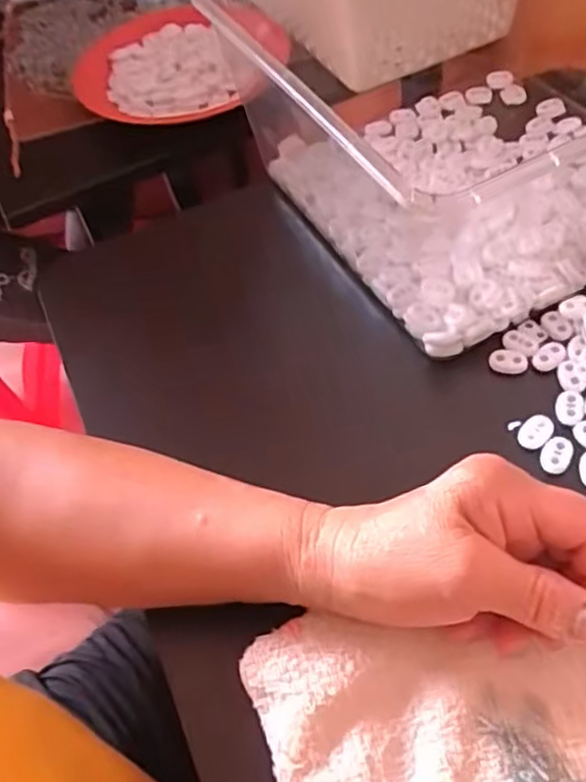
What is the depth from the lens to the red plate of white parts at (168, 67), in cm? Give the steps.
Opposite edges: (71, 86), (291, 46)
Real size across the line of sight ≈ 20.6 cm
Size in pixels = √((291 − 71)² + (86 − 46)²) = 224 px
Focal length ≈ 700 px
Depth = focal length × real size / size in pixels = 700 × 20.6 / 224 = 64.4 cm
